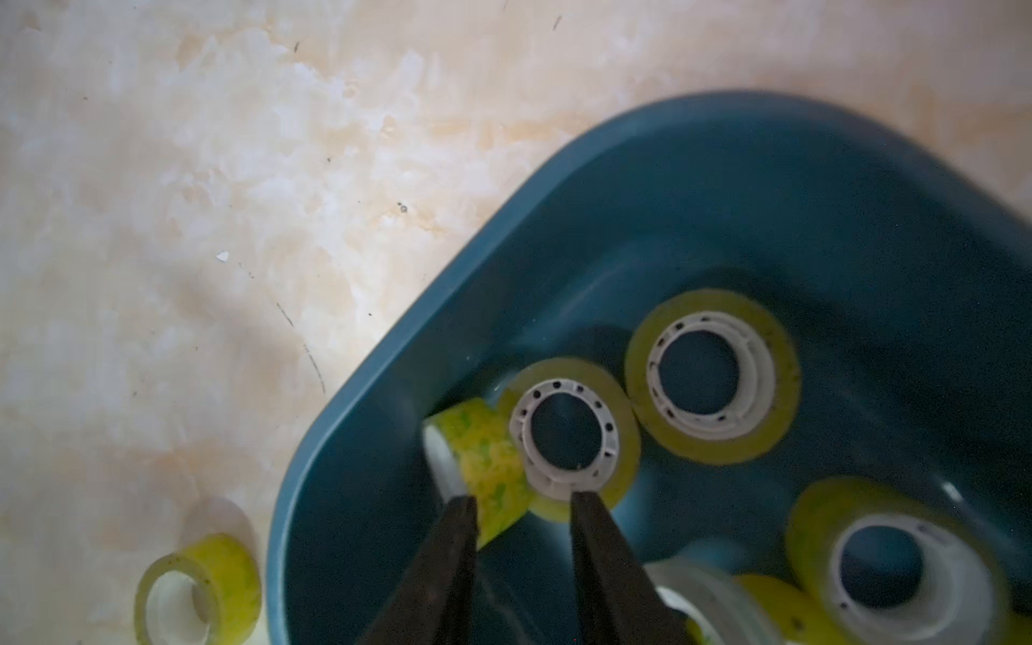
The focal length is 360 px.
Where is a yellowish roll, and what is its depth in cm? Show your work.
Pixel: (474, 462)
Edges: (437, 488), (519, 455)
Apparent size = √((519 − 437)² + (488 − 455)²) = 88 px
Physical size ≈ 2.7 cm
Distance from the camera = focal length × physical size ÷ apparent size = 360 × 2.7 ÷ 88 = 11.0 cm
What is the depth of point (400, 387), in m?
0.093
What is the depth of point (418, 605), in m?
0.061
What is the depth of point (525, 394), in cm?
12.0
